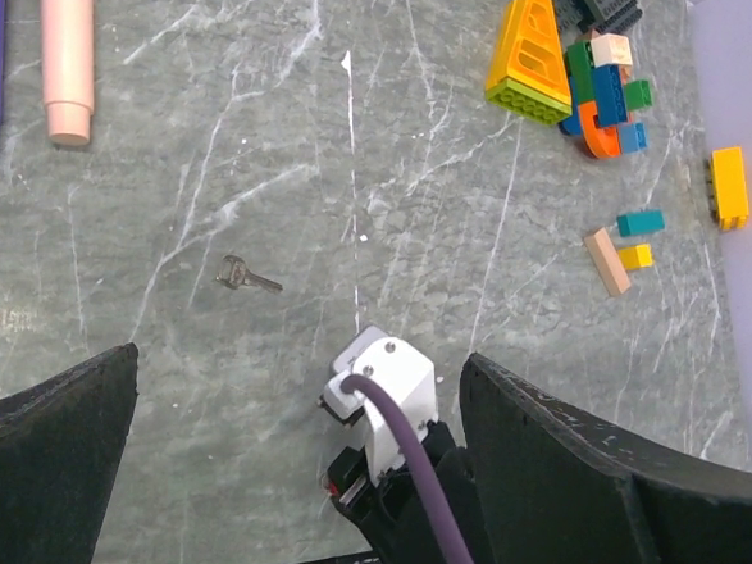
**Question:** Compute the distance along the gripper's forward axis from the finger tips to the small silver key near [236, 277]. (Unit: metres) Roughly is fine. Just the number.
**Answer:** 0.19

**Question:** What lateral correction lines the TCP up with the small silver key near [236, 277]? (Unit: metres) Roughly is fine. Just the number. Use signs: + is right.
**Answer:** -0.06

